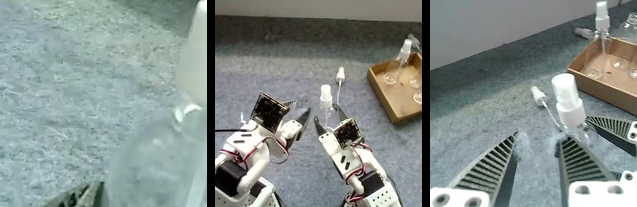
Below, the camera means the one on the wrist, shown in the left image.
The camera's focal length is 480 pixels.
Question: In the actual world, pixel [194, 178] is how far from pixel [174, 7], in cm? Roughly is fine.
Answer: 32

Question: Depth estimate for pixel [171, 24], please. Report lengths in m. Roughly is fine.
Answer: 0.38

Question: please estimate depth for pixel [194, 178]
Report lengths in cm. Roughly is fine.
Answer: 9

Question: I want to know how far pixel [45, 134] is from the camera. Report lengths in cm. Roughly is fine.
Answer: 28

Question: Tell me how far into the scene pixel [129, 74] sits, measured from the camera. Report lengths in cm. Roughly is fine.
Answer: 33

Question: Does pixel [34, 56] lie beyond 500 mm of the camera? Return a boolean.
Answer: false

